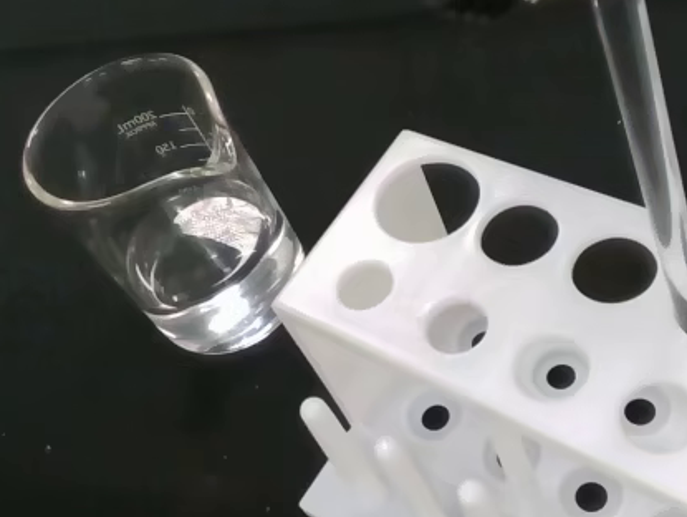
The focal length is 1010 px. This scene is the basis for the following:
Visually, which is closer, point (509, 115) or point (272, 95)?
point (509, 115)

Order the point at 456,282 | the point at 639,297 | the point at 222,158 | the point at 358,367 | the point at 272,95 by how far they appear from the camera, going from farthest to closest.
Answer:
the point at 272,95
the point at 222,158
the point at 358,367
the point at 456,282
the point at 639,297

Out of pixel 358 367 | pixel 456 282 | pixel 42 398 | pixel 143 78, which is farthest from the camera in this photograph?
pixel 42 398

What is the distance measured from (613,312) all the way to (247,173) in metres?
0.147

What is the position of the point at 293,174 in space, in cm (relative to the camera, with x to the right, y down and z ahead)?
(-2.2, -3.6, 44.0)

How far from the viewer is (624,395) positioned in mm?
240

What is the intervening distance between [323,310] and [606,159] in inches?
6.50

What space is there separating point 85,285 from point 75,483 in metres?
0.092

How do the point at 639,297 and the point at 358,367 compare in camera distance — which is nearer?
the point at 639,297

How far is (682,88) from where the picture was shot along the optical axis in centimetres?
40.2

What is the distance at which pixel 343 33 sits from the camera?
0.484m

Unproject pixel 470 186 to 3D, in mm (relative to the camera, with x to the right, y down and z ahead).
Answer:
(39, -22, 309)

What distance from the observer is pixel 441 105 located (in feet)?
1.434

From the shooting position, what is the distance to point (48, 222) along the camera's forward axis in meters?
0.468

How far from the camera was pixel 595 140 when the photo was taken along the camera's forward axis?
15.75 inches

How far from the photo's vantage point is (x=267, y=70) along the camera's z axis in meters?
0.485

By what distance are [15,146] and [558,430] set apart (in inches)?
13.94

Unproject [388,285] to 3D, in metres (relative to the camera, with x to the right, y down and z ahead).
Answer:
(0.013, 0.008, 0.287)

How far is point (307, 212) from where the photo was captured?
42.5 centimetres

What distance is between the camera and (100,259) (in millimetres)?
358

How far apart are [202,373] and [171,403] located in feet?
0.052

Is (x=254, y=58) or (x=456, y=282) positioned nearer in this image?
(x=456, y=282)

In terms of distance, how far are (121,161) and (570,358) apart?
0.196 meters
